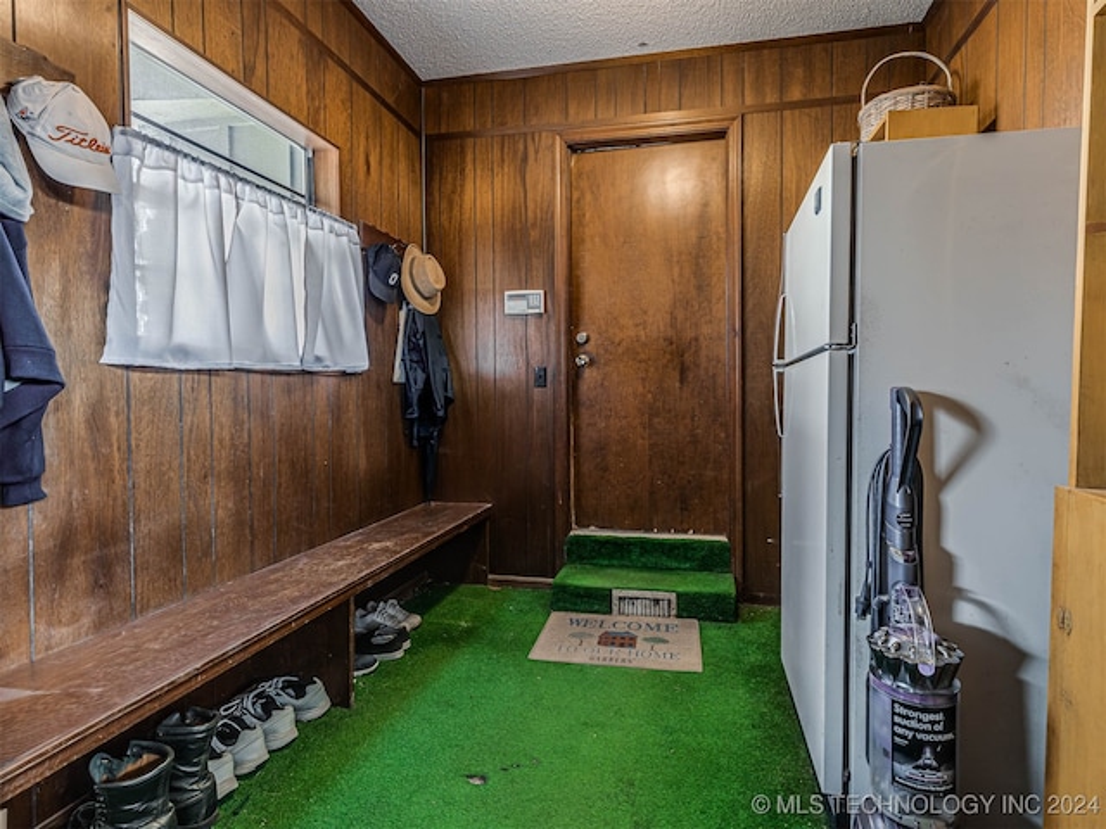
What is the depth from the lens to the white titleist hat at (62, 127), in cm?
137.7
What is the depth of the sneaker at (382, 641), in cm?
241.4
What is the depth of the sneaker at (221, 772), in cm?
158.4
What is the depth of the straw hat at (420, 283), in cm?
300.8
